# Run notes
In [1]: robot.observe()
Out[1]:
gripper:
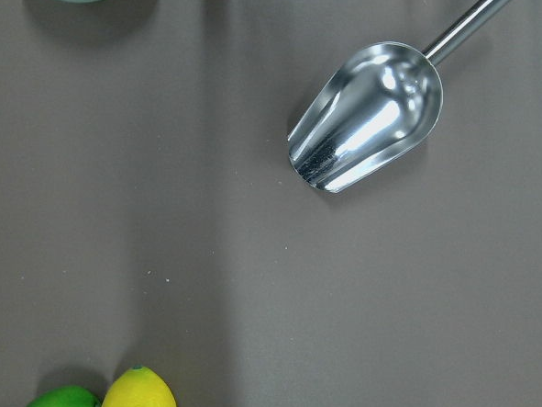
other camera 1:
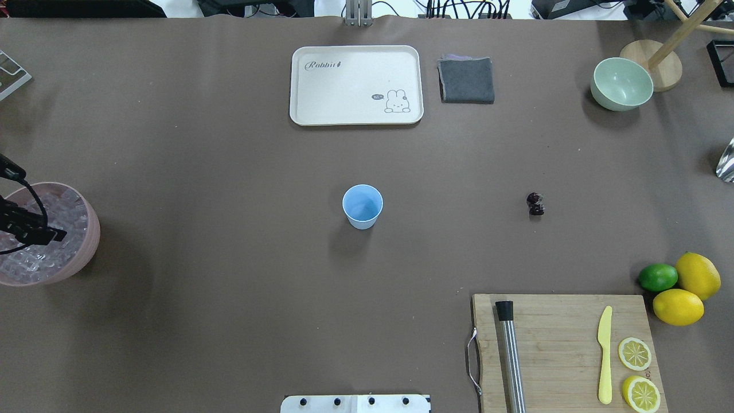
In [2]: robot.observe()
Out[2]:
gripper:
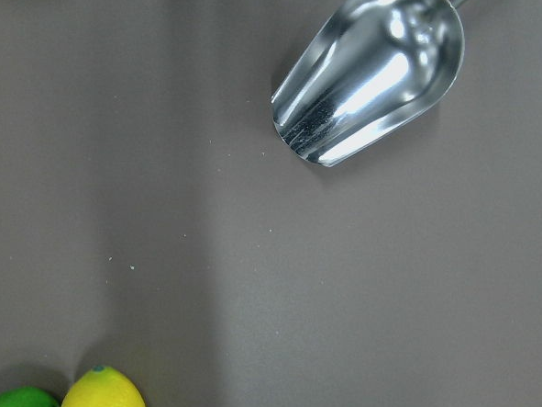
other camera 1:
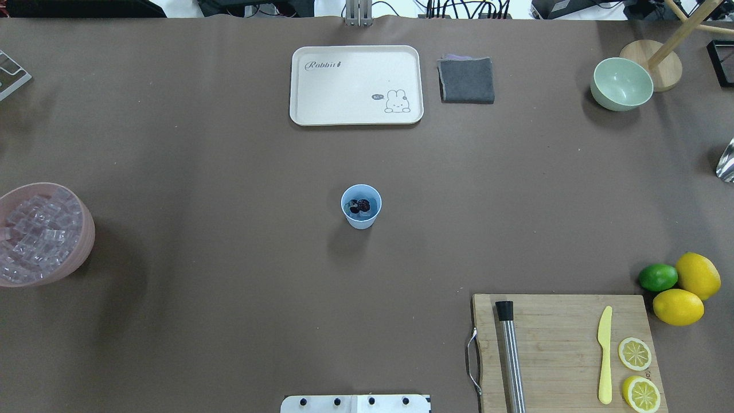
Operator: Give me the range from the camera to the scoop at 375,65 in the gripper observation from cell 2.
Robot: Around 12.2 in.
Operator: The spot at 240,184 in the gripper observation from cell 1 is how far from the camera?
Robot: Somewhere near 16.0 in.
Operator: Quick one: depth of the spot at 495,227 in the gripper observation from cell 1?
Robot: 15.8 in or so.
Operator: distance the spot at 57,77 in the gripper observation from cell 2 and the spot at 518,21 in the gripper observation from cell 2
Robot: That's roughly 14.4 in.
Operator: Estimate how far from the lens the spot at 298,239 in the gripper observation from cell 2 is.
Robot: Looks like 13.7 in.
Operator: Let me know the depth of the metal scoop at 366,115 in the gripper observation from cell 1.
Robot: About 15.0 in.
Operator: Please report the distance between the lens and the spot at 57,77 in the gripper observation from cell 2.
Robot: Around 13.2 in.
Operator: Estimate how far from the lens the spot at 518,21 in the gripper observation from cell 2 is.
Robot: It's about 12.9 in away.
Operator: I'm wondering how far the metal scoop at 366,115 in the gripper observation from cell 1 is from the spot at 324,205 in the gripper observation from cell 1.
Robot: The distance is about 3.6 in.
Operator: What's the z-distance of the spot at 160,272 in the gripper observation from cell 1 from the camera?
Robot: The camera is 16.1 in from the spot at 160,272 in the gripper observation from cell 1.
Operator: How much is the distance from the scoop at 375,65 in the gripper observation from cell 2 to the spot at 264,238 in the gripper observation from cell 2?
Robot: Just about 6.3 in.
